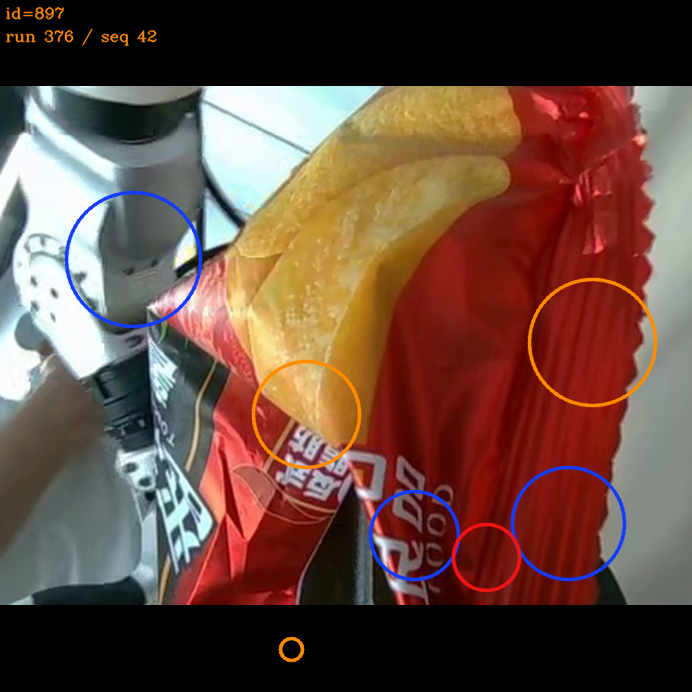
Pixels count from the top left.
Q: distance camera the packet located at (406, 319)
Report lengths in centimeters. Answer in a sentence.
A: I'd estimate 6.1 centimetres.
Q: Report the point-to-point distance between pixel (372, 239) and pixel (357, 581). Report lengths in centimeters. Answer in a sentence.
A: I'd say 3.6 centimetres.
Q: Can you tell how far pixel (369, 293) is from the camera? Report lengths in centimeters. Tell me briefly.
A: Around 6.2 centimetres.
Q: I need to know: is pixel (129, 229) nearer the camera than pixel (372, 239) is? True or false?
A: false
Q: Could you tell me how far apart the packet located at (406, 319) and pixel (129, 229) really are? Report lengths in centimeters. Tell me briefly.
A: Best guess: 19.7 centimetres.
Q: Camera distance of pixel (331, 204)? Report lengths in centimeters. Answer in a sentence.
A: It's roughly 7.5 centimetres from the lens.
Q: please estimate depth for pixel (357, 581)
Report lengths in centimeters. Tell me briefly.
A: Roughly 6.1 centimetres.
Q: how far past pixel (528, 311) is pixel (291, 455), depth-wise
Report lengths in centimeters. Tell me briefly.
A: Estimated 2.4 centimetres.
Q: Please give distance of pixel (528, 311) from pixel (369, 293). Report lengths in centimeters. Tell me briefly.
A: ~1.7 centimetres
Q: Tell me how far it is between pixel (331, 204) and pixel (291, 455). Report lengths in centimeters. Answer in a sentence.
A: It comes to 3.6 centimetres.
